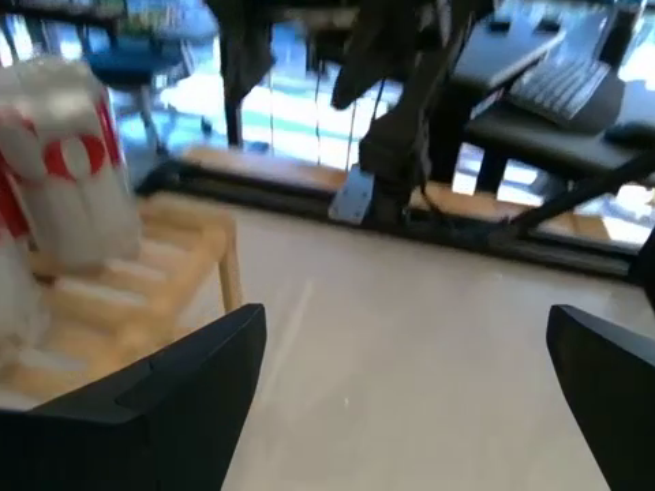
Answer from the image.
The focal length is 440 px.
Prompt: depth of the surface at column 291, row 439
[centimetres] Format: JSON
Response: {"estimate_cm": 39.1}

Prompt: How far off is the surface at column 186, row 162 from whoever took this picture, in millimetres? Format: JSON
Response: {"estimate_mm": 740}

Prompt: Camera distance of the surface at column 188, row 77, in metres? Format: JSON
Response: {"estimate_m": 2.630}

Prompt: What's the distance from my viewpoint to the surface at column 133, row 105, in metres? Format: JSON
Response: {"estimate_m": 2.679}

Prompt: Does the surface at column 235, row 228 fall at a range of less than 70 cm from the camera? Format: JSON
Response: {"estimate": true}

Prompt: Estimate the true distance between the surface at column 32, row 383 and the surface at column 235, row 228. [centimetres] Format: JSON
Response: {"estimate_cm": 17.3}

